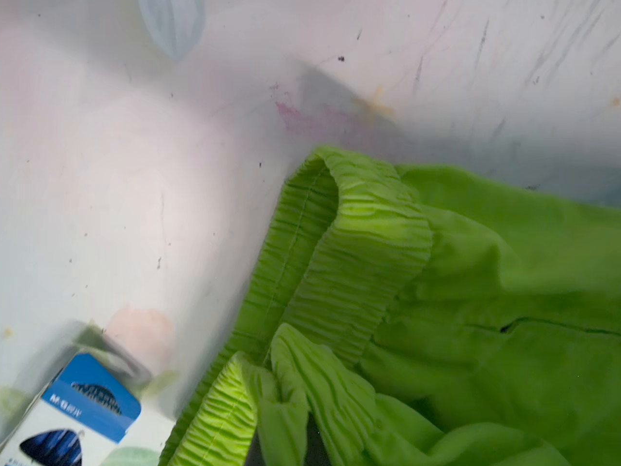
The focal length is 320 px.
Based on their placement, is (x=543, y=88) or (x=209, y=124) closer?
(x=209, y=124)

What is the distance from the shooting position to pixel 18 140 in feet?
0.477

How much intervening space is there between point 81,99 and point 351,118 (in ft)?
0.432

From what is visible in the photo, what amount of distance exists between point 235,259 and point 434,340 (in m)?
0.123

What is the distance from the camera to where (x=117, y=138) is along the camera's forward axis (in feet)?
0.501

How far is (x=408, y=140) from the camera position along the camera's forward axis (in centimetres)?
17.8

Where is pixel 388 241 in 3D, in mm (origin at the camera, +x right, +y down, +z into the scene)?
(32, 4, 140)

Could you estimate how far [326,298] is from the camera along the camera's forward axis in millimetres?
149

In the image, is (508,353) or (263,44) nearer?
(263,44)

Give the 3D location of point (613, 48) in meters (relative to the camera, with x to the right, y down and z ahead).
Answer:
(0.157, -0.090, 0.186)

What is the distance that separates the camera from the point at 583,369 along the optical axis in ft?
0.671

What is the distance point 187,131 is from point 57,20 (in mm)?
70

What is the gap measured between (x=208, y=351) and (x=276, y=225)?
0.266 feet

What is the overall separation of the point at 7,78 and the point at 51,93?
1.9cm

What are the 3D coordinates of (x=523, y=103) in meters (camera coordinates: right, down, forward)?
(0.112, -0.064, 0.185)

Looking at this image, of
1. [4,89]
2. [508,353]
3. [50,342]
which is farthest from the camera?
[508,353]

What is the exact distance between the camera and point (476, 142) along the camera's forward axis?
18.5cm

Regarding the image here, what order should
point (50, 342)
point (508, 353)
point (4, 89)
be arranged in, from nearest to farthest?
point (4, 89)
point (50, 342)
point (508, 353)

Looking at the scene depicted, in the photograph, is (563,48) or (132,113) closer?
(132,113)

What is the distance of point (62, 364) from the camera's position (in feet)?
0.563

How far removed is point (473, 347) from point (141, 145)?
21.0cm

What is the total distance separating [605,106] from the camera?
0.193 metres

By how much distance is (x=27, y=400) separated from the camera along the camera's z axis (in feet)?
0.567
